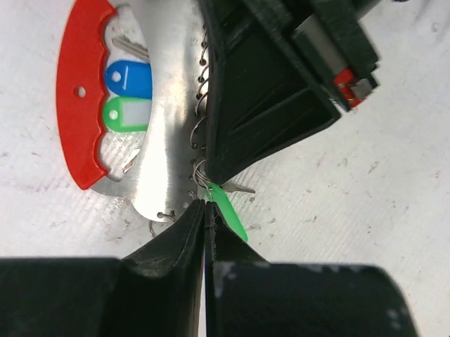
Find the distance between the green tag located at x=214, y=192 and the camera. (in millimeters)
193 millimeters
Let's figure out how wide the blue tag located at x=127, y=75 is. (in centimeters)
2.8 centimeters
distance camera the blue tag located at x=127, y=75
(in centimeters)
18.3 centimeters
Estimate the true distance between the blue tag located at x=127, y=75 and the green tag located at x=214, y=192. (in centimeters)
8.9 centimeters
